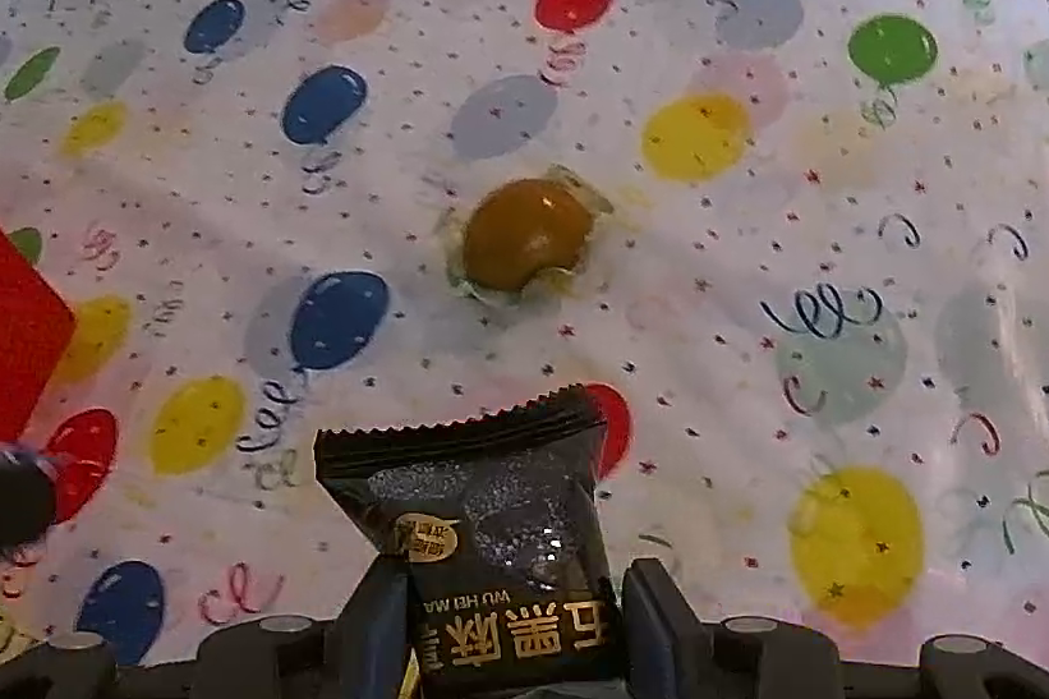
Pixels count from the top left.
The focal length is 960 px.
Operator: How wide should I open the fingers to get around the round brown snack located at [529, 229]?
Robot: About 4.7 centimeters.
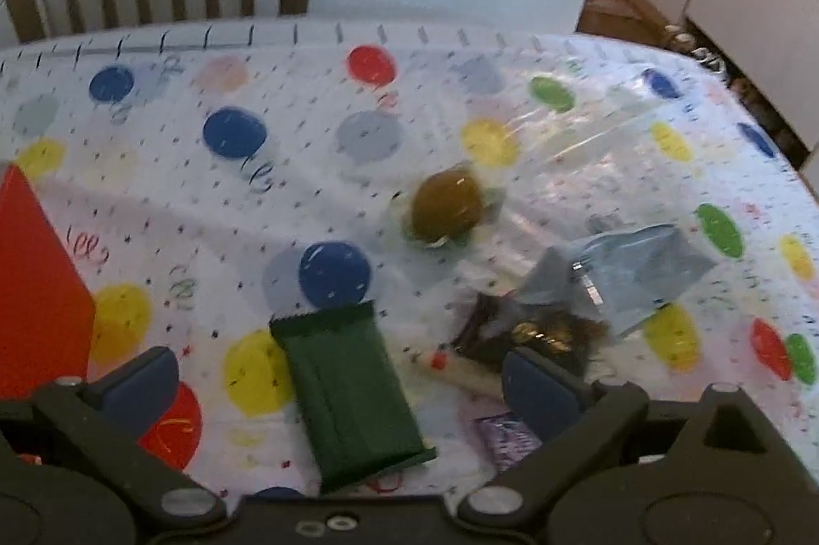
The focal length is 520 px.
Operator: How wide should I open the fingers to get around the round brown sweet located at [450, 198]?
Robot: About 4.3 centimeters.
